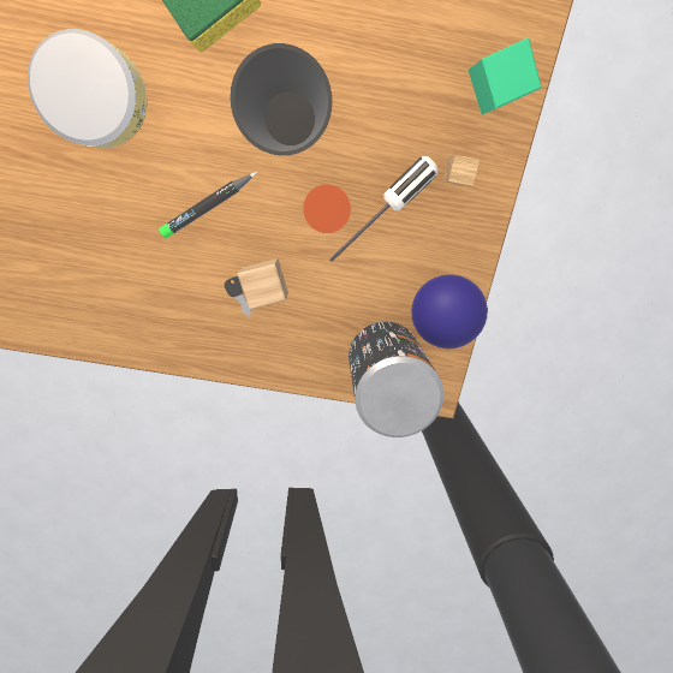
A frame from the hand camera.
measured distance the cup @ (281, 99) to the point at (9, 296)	0.326 metres.
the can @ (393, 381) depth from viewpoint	0.379 metres.
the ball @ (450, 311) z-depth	0.406 metres.
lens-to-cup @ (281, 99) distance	0.409 metres.
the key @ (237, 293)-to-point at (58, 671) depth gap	0.964 metres.
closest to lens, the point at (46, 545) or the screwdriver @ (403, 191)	The screwdriver @ (403, 191).
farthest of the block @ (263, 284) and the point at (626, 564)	The point at (626, 564).
